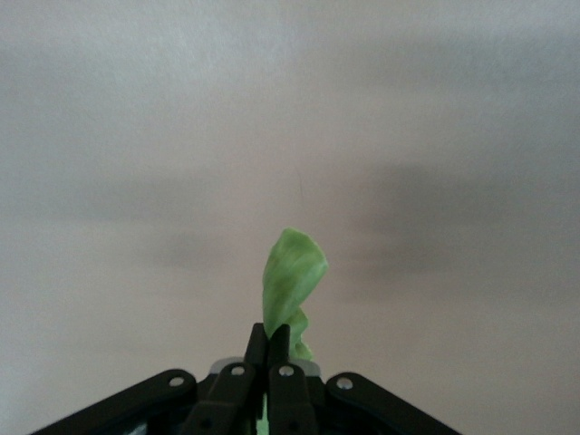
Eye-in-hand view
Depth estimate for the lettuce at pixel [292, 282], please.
~152 mm.
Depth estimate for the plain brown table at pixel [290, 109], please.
~287 mm.
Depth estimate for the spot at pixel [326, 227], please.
~331 mm.
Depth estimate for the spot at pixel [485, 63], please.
~265 mm.
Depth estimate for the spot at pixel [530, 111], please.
~278 mm.
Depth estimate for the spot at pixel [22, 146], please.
~315 mm.
